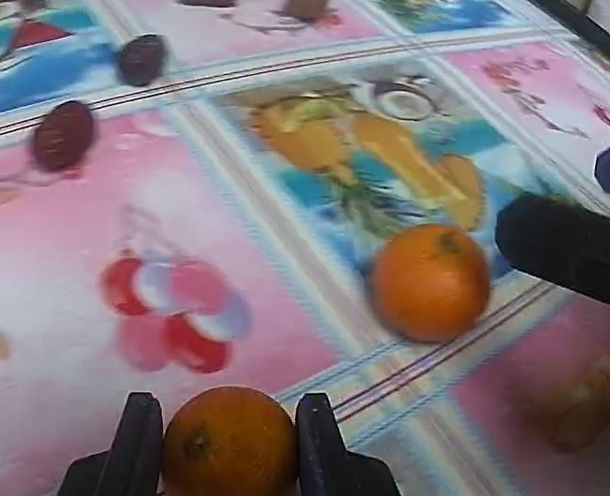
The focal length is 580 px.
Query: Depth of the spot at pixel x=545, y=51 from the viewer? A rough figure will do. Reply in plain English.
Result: Along the camera's viewing axis, the spot at pixel x=545, y=51 is 0.35 m out.
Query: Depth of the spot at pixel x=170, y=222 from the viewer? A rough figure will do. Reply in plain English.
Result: Along the camera's viewing axis, the spot at pixel x=170, y=222 is 0.18 m out.
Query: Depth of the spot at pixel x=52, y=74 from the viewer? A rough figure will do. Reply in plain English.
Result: Along the camera's viewing axis, the spot at pixel x=52, y=74 is 0.22 m out.
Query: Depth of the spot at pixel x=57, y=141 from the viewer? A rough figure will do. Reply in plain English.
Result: Along the camera's viewing axis, the spot at pixel x=57, y=141 is 0.18 m out.
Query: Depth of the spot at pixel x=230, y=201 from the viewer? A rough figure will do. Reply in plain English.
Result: Along the camera's viewing axis, the spot at pixel x=230, y=201 is 0.19 m out.
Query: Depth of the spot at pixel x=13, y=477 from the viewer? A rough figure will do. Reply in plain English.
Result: Along the camera's viewing axis, the spot at pixel x=13, y=477 is 0.12 m out.
